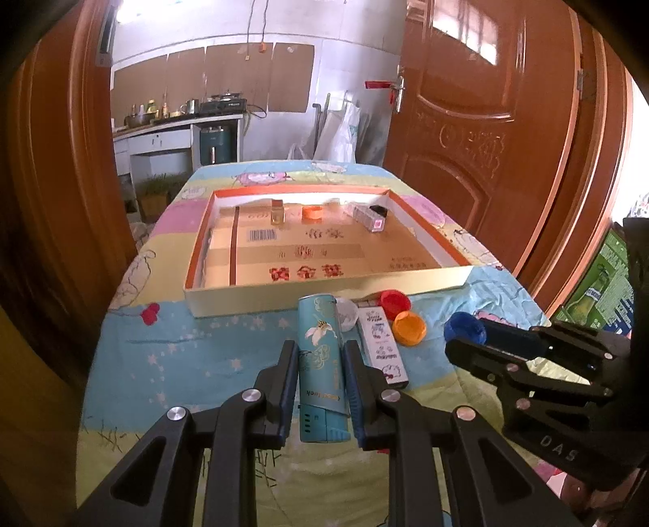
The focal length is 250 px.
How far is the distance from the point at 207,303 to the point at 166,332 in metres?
0.047

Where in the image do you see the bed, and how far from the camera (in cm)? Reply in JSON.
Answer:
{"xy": [170, 349], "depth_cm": 16.8}

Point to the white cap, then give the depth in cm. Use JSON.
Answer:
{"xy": [349, 318], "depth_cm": 20.7}

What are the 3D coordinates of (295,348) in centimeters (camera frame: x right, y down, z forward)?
(-1.3, 3.1, 11.4)

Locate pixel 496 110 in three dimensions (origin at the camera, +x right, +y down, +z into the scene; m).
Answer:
(0.492, -0.491, 0.443)

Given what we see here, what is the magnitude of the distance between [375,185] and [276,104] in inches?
68.28

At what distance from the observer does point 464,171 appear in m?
0.643

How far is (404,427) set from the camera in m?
0.063

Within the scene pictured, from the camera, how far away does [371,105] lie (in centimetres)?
164.5

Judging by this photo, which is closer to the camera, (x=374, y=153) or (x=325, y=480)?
(x=325, y=480)

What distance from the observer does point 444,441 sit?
62 millimetres

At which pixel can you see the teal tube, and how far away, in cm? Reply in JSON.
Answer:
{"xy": [321, 364], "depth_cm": 11.6}

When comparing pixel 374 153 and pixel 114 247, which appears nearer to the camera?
pixel 114 247

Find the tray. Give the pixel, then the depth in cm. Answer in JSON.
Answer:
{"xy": [324, 282], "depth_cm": 20.8}

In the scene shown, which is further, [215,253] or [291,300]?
[215,253]

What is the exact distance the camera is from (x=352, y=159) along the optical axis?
55.83 inches

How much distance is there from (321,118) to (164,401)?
219.9 cm

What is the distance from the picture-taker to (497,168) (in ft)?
1.688

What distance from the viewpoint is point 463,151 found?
0.620 meters

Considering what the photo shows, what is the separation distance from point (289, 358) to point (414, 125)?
41.38 inches

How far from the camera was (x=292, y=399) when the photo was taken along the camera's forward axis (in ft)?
0.285
